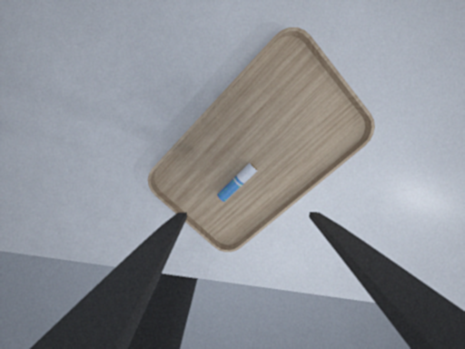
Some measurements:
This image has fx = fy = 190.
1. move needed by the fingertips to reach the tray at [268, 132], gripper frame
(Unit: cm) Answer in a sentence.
Measured from the fingertips in the gripper frame, the tray at [268, 132] lies 2.2 centimeters right, 4.9 centimeters up and 6.4 centimeters forward.
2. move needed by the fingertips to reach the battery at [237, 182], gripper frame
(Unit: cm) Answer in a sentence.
Measured from the fingertips in the gripper frame, the battery at [237, 182] lies 0.6 centimeters left, 0.5 centimeters up and 5.5 centimeters forward.
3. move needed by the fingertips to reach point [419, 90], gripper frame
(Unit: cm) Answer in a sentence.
Measured from the fingertips in the gripper frame, point [419, 90] lies 14.9 centimeters right, 8.4 centimeters up and 6.3 centimeters forward.
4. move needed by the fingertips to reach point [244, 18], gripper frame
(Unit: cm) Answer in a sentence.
Measured from the fingertips in the gripper frame, point [244, 18] lies 0.0 centimeters left, 13.7 centimeters up and 6.7 centimeters forward.
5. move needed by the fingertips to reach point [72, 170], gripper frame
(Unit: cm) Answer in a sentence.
Measured from the fingertips in the gripper frame, point [72, 170] lies 17.0 centimeters left, 1.1 centimeters up and 7.3 centimeters forward.
